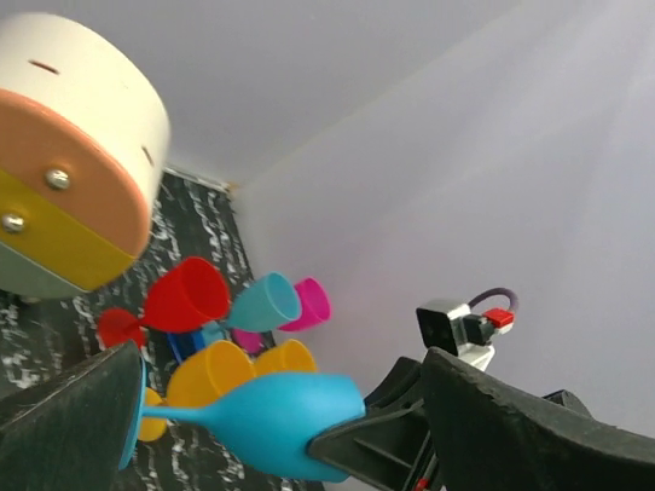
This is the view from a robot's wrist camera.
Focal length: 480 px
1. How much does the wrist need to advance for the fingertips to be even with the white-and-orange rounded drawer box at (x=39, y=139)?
26.3 cm
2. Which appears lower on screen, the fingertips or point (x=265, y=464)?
point (x=265, y=464)
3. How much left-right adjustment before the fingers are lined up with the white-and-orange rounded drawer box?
20.2 cm to the left
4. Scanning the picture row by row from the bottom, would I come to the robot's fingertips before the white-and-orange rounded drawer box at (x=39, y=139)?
yes
